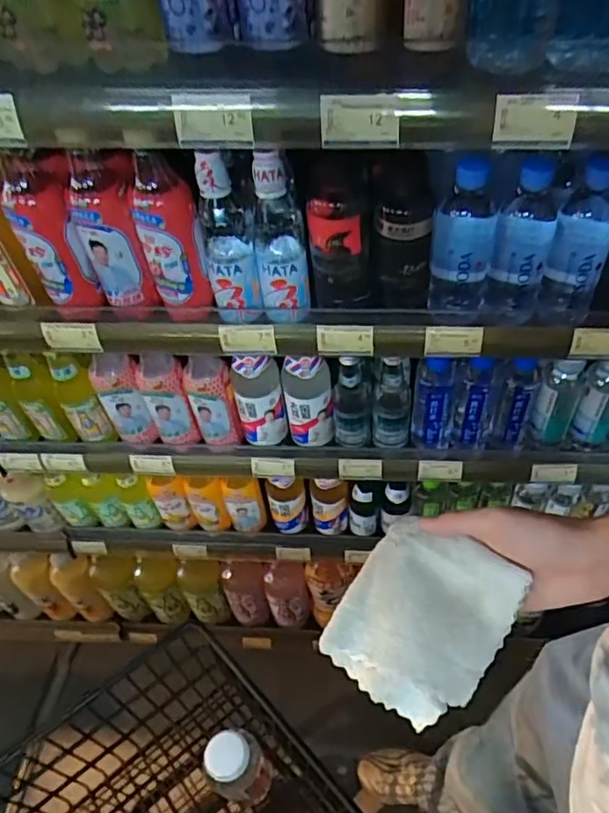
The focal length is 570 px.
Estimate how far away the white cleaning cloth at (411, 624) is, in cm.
43.6
